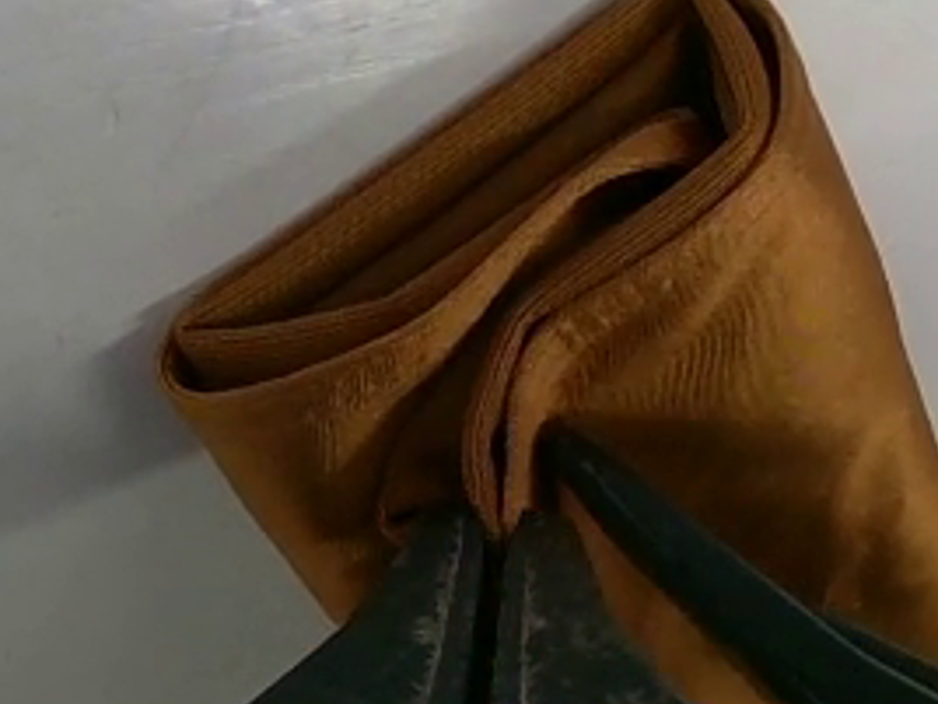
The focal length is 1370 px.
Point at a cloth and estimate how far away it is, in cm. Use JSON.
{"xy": [621, 250], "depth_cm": 15.2}
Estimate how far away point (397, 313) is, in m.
0.148
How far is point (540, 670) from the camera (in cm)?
9.6
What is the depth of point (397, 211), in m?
0.149
